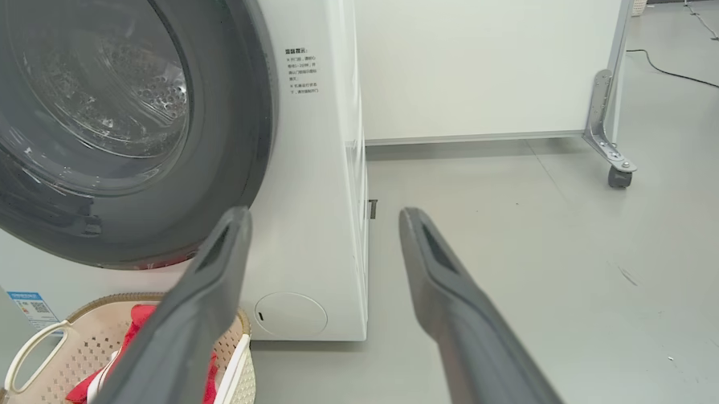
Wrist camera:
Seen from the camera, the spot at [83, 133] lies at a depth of 43 cm.
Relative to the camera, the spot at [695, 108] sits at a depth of 122 cm.
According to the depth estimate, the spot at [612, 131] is 98 cm from the camera.
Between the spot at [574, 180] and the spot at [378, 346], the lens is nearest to the spot at [378, 346].
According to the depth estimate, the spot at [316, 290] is 51 cm from the camera.
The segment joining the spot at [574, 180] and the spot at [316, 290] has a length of 70 cm.
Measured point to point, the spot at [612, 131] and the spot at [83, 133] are 107 cm apart.
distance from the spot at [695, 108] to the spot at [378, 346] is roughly 122 cm
